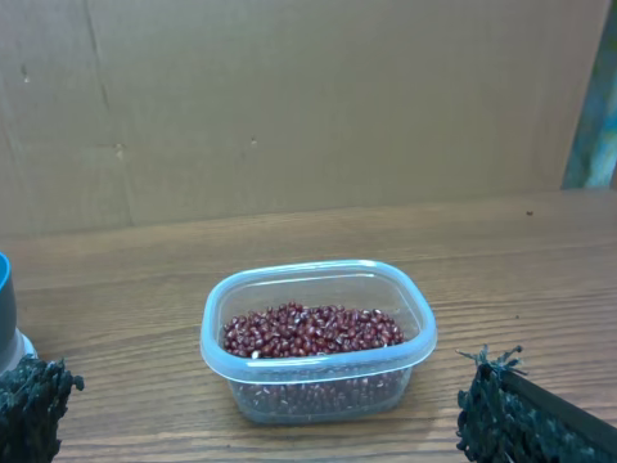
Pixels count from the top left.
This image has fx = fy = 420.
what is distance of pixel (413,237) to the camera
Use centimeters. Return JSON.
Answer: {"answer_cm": 55.4}
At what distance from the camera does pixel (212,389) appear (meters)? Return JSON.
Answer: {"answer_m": 0.327}
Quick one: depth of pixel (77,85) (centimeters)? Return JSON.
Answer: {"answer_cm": 52.5}
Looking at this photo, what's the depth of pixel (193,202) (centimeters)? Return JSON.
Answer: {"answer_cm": 61.2}
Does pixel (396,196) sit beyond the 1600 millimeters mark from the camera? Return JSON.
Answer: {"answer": false}
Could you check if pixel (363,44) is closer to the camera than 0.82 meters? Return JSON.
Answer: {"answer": true}
